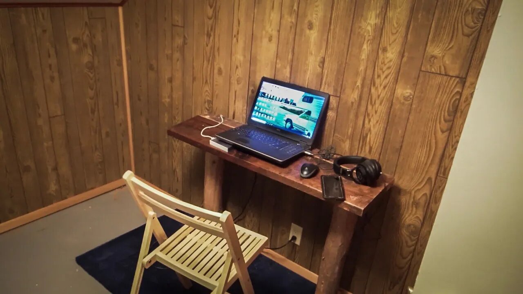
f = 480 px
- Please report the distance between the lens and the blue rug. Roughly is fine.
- About 2.5 meters from the camera.
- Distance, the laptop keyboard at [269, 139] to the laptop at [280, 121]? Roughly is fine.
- I get 0.1 meters.
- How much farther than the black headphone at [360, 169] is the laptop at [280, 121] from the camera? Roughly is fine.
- Estimated 0.3 meters.
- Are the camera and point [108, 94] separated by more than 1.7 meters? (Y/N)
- Y
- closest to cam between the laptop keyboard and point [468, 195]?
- Point [468, 195] is the nearer one.
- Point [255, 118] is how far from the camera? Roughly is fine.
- The depth is 2.5 meters.
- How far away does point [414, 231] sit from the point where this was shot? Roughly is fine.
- Point [414, 231] sits about 2.2 meters away.
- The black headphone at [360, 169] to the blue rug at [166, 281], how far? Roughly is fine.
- approx 1.2 meters
